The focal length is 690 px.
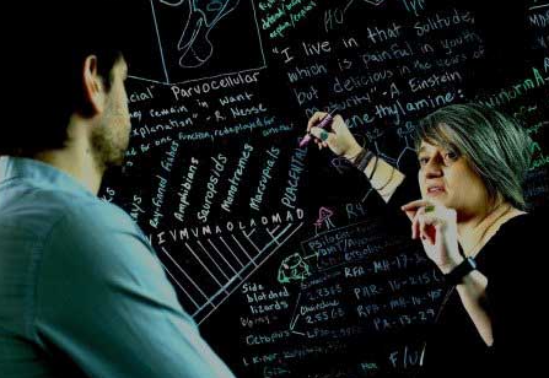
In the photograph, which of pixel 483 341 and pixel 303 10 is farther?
pixel 303 10

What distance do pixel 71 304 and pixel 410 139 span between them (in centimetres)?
246

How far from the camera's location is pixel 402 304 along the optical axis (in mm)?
3140

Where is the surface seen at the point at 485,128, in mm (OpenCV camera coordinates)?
(824, -236, 2695)

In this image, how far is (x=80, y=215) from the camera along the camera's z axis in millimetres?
1018

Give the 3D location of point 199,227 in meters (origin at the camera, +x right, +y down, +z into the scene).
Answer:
(-0.34, 0.18, 3.13)

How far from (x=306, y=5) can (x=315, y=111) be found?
0.50m

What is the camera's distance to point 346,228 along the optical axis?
10.4 feet

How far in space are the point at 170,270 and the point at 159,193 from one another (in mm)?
358

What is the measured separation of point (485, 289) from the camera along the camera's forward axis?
7.16ft

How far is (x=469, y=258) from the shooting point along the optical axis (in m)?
2.16

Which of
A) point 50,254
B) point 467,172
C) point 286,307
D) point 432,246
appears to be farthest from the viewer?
point 286,307

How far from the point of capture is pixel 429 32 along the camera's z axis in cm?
327

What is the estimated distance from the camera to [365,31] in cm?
326

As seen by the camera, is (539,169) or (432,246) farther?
(539,169)

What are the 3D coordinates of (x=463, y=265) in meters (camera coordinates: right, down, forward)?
(0.59, 0.24, 2.15)

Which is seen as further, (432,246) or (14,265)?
(432,246)

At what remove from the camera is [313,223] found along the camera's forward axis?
3160mm

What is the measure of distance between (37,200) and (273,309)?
216cm

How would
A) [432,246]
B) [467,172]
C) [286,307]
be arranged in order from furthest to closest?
[286,307]
[467,172]
[432,246]

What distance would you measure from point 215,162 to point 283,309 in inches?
29.2

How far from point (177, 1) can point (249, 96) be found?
55cm

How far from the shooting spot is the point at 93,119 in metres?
1.28
